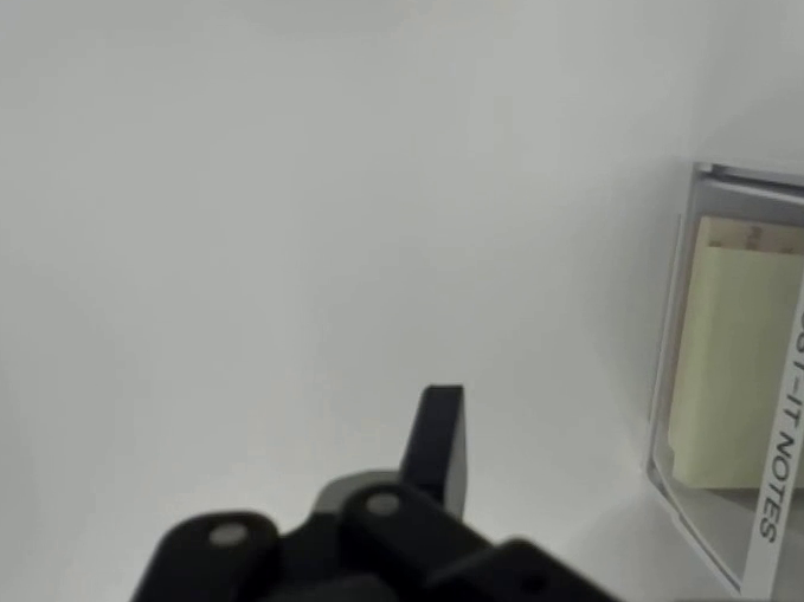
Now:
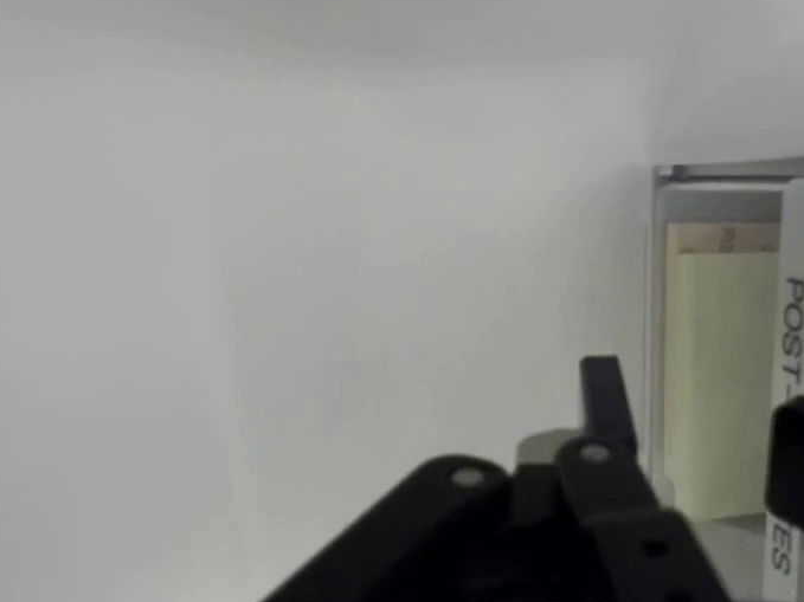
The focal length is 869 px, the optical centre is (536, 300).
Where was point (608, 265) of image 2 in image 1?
[640, 251]
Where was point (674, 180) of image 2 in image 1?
[712, 177]
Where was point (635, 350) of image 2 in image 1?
[653, 329]
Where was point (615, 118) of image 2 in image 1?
[661, 117]
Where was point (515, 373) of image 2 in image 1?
[546, 341]
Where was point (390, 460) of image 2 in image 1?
hidden
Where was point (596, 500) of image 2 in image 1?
on the gripper
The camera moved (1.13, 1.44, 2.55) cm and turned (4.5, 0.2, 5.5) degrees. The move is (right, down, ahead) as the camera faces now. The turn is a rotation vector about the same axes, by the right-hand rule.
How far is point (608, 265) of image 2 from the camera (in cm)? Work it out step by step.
Match in image 1: (640, 251)
Lens distortion: small
Without the rotation = (640, 251) rotated by (-4.5, -0.2, -5.5) degrees = (635, 310)
Disparity in y = 310 − 265 = 45 px
Pixels from centre = 310 − 300 = 10 px
Depth = (focal length × move down − pixels from centre × move ahead) ÷ disparity = (869 × 1.44 − 10 × 2.55) ÷ 45 = (1251.36 − 25.5) ÷ 45 = 1225.86 ÷ 45 = 27.2 cm
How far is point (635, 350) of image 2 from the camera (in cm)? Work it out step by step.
Match in image 1: (653, 329)
Lens distortion: small
Without the rotation = (653, 329) rotated by (-4.5, -0.2, -5.5) degrees = (656, 386)
Disparity in y = 386 − 350 = 36 px
Pixels from centre = 386 − 300 = 86 px
Depth = (focal length × move down − pixels from centre × move ahead) ÷ disparity = (869 × 1.44 − 86 × 2.55) ÷ 36 = (1251.36 − 219.3) ÷ 36 = 1032.06 ÷ 36 = 28.7 cm
